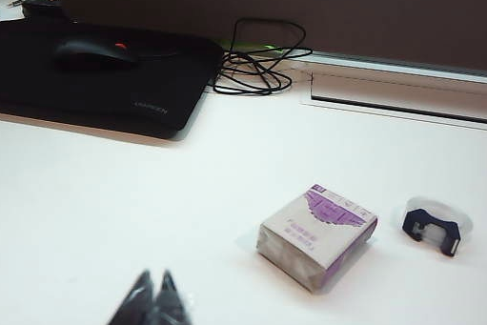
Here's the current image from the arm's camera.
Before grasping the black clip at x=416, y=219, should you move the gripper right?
yep
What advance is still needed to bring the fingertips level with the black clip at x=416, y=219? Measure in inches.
7.5in
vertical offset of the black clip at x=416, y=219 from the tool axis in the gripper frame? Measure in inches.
down: 6.0in
